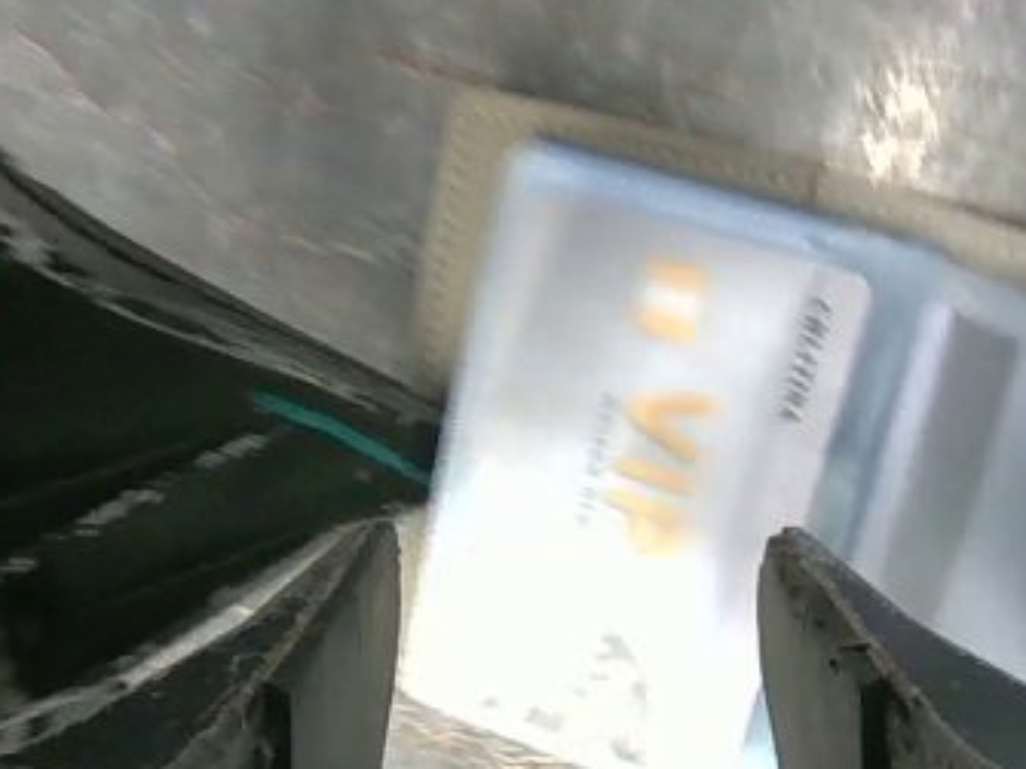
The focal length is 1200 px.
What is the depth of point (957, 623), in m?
0.170
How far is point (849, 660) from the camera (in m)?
0.103
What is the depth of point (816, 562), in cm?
13.2
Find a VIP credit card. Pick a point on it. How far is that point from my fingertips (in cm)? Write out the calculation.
Where the fingertips would meet: at (574, 557), depth ≈ 14.9 cm
VIP credit card: at (653, 378), depth ≈ 17.9 cm
Ahead = object depth − fingertip depth = 17.9 − 14.9 = 3.0 cm
Right of the fingertips ≈ 1.1 cm
Down from the fingertips ≈ -2.3 cm
Total distance = √(ahead² + right² + down²) = √(3.0² + 1.1² + (-2.3)²) = 3.9 cm
